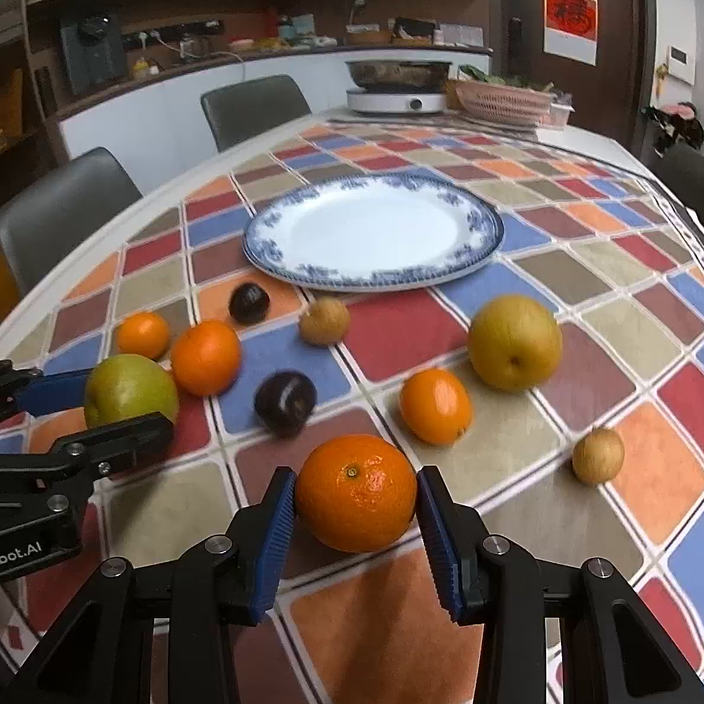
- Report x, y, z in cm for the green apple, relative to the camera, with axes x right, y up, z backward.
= -9.8, -0.3, -13.3
